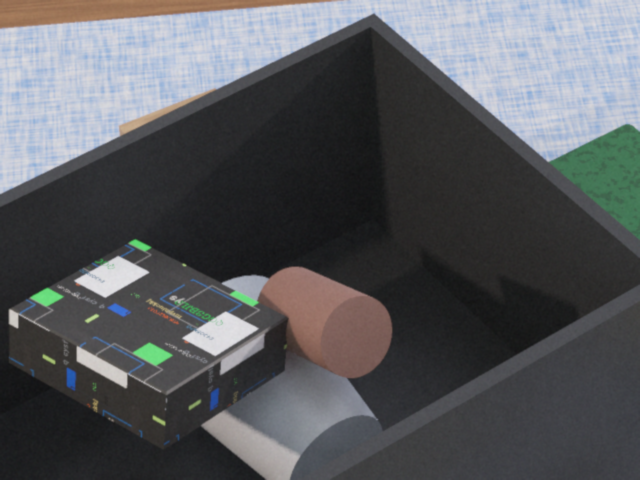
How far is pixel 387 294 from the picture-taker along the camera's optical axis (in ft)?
3.56

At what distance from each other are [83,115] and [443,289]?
0.21 metres

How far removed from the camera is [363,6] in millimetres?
1235

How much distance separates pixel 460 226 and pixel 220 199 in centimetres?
10.6

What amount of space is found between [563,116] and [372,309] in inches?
10.58

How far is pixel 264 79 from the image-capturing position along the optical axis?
1.01m

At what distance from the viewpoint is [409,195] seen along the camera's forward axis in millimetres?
1077

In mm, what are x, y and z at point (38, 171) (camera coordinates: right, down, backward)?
(-135, -33, -1152)

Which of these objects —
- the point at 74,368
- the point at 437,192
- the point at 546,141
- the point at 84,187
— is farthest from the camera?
the point at 546,141

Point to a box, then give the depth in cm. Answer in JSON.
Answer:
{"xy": [148, 342], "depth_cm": 92.4}

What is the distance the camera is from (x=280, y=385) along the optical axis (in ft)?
3.18

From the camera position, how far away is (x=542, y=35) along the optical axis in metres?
1.22

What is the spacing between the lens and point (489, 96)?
3.882 ft

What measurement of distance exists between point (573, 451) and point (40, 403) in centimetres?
24.0

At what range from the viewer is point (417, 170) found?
1.06 metres

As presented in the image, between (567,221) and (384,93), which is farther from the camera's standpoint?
(384,93)

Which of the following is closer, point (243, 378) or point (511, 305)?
point (243, 378)

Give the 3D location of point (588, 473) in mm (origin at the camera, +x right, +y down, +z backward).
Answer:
(109, 95, -974)
